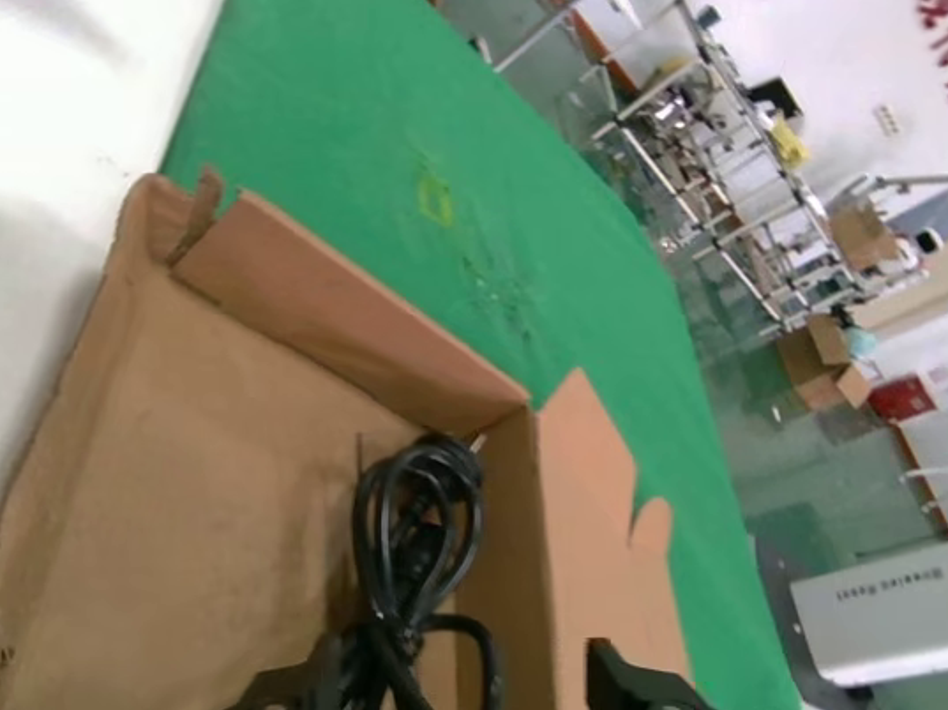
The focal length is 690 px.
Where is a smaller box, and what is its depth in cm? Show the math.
Position in the image: (827, 380)
Opposite edges: (801, 328), (840, 403)
Size in the image = sqrt((840 - 801)^2 + (403 - 328)^2) = 85 px
Real size: about 59.6 cm
Distance from the camera = focal length * real size / size in the image = 690 * 59.6 / 85 = 483.8 cm
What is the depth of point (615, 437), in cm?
43.7
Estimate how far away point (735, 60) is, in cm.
457.5
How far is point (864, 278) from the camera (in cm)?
484.3
